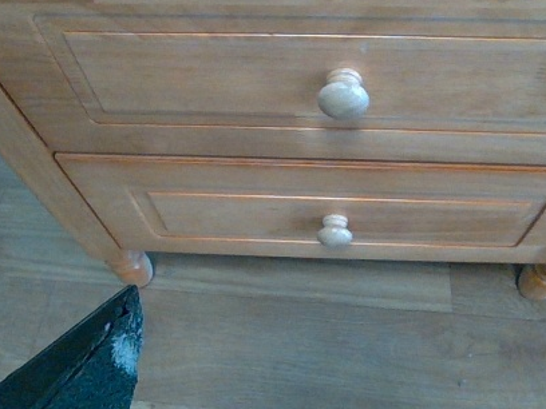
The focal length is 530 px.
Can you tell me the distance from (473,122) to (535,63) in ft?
0.166

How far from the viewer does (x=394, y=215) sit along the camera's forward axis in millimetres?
387

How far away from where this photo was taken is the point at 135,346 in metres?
0.098

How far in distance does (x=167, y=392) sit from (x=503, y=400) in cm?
32.0

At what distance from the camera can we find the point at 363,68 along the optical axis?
0.260 m

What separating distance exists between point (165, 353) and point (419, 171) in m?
0.336

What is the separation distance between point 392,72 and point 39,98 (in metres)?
0.196

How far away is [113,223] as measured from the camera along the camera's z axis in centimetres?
44.2

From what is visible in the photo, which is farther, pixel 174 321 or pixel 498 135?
pixel 174 321

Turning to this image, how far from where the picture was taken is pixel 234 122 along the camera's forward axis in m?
0.308

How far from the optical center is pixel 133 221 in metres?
0.434

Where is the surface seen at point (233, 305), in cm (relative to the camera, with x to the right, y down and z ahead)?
(-4.1, 10.5, 56.5)

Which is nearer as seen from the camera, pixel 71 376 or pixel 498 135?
pixel 71 376

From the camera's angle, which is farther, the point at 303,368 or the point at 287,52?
the point at 303,368

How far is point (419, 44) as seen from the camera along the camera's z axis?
24.3 cm

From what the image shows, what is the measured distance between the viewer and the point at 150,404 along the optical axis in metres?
0.519

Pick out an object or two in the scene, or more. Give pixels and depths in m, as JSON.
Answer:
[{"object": "drawer", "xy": [213, 74], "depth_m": 0.275}]

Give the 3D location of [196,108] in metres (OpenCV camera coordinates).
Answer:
(-0.043, -0.054, 0.300)
